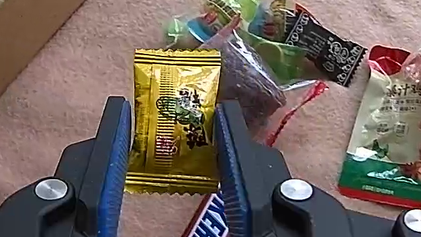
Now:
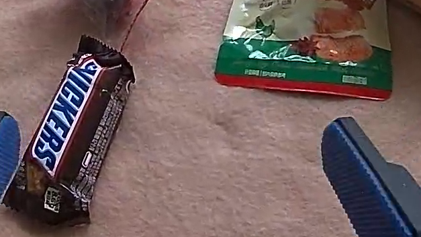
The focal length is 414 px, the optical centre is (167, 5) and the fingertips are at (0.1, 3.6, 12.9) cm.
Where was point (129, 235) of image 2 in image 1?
out of view
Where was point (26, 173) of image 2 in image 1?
out of view
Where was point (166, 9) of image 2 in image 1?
[298, 120]
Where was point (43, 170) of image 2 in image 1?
out of view
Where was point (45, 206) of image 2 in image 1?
out of view
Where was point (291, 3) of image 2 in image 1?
[404, 132]
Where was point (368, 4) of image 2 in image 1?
out of view
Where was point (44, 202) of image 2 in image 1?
out of view
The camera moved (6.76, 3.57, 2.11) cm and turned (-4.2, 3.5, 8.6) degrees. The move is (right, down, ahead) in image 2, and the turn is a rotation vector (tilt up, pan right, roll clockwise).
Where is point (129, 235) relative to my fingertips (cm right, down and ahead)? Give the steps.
In image 1: out of view, so can't triangulate
Depth ≈ 13.8 cm
Right of the camera ≈ -1.4 cm
Down from the camera ≈ 8.6 cm
Offset = (right, down, depth) − fingertips = (-1.4, 8.6, 13.8) − (0.1, 3.6, 12.9) = (-1.5, 5.0, 0.9) cm
Between the fingers? no
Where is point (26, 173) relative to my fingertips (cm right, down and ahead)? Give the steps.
In image 1: out of view, so can't triangulate
Depth ≈ 15.1 cm
Right of the camera ≈ -5.7 cm
Down from the camera ≈ 6.8 cm
Offset = (right, down, depth) − fingertips = (-5.7, 6.8, 15.1) − (0.1, 3.6, 12.9) = (-5.8, 3.2, 2.2) cm
Between the fingers? no
